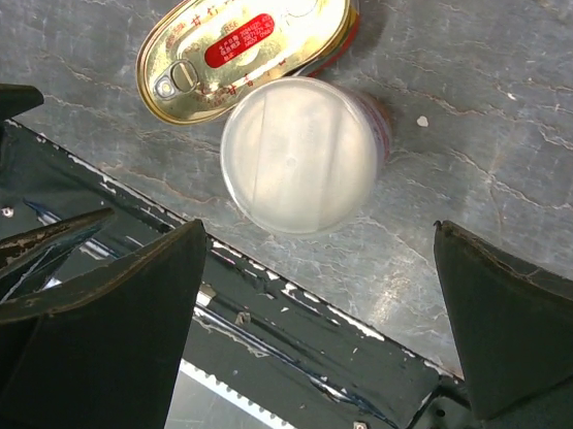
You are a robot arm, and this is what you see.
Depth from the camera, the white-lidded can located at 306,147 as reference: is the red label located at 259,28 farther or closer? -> farther
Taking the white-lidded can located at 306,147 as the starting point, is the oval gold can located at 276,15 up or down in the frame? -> up
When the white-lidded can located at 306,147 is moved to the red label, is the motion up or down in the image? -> up
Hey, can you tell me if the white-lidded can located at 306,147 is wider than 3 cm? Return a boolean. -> true
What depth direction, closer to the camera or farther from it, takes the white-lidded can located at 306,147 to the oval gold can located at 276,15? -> farther
